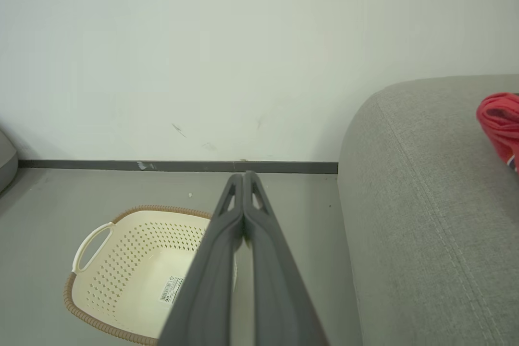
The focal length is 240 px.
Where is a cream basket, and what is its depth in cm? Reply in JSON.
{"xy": [120, 291], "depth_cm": 51.7}
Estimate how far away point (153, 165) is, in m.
0.851
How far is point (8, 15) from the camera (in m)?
0.581
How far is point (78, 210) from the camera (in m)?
0.784
